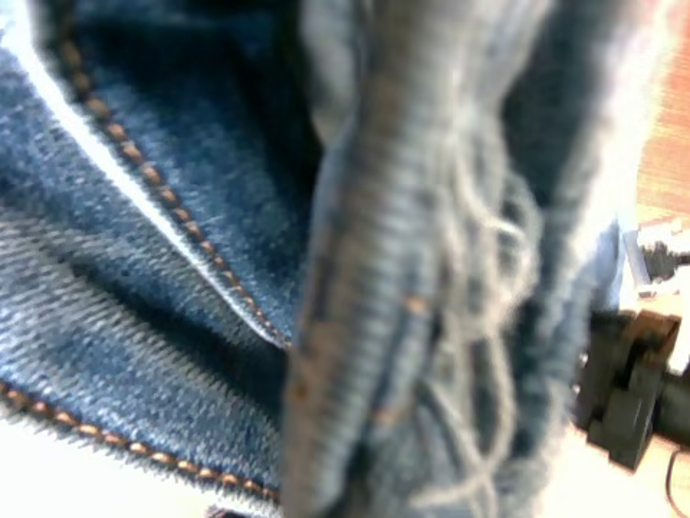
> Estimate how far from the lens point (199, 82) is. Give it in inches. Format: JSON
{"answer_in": 9.3}
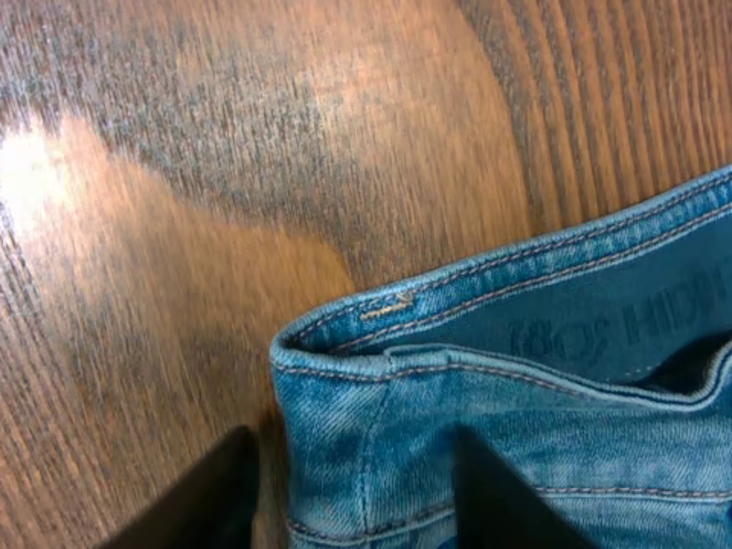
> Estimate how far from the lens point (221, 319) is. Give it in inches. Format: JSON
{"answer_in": 3.9}
